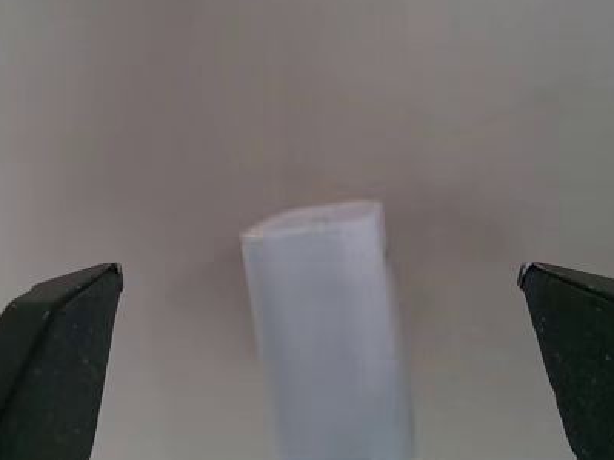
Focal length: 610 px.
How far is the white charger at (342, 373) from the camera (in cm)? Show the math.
Actual span ≈ 2.1 cm
Endpoints: (269, 385), (402, 365)
Apparent span = √((402 − 269)² + (385 − 365)²) = 134 px
Distance from the camera = focal length × actual span ÷ apparent span = 610 × 2.1 ÷ 134 = 9.6 cm
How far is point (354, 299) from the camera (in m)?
0.094
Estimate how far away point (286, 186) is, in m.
0.114
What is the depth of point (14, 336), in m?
0.070
